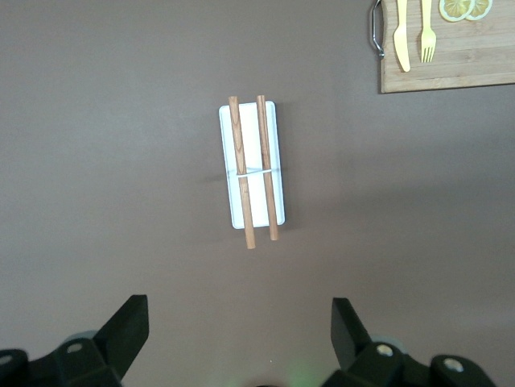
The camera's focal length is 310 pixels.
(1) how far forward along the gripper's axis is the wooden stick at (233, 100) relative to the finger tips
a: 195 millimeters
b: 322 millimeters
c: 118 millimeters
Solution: b: 322 millimeters
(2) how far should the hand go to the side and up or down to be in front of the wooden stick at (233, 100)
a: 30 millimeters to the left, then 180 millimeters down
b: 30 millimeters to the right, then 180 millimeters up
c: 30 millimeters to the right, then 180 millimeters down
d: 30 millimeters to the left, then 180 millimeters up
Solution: d: 30 millimeters to the left, then 180 millimeters up
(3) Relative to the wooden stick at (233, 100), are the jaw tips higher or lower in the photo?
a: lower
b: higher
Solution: a: lower
